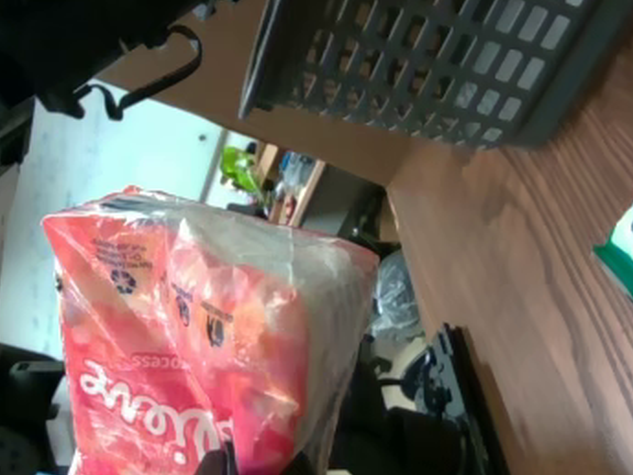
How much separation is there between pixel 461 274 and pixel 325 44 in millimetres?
292

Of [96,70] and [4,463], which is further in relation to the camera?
[4,463]

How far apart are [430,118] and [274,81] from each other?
14.5 centimetres

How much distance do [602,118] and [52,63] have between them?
42.1 cm

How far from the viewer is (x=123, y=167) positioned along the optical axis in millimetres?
2779

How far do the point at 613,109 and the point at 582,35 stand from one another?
0.231 feet

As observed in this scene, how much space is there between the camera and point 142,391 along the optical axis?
0.108 metres

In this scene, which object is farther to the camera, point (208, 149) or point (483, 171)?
point (208, 149)

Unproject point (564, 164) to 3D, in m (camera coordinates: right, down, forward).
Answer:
(0.212, -0.063, 0.539)

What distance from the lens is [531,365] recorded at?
492 millimetres

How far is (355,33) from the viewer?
48.9cm

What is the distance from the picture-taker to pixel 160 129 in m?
2.672

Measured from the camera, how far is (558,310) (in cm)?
48.2

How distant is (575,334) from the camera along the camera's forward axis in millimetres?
456

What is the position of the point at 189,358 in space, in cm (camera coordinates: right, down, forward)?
(-2.2, 2.1, 9.9)

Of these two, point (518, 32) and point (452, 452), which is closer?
point (452, 452)

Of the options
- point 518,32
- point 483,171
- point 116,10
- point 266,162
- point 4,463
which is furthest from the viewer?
point 266,162

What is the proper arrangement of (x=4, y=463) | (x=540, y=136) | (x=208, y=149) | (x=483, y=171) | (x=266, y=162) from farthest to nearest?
(x=208, y=149) → (x=266, y=162) → (x=483, y=171) → (x=540, y=136) → (x=4, y=463)

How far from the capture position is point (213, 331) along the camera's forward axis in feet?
0.307

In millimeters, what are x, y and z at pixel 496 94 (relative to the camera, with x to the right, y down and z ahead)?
(154, -124, 538)

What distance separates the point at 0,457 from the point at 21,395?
0.045 metres

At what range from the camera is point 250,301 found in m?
0.090

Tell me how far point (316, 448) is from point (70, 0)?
30.5 cm
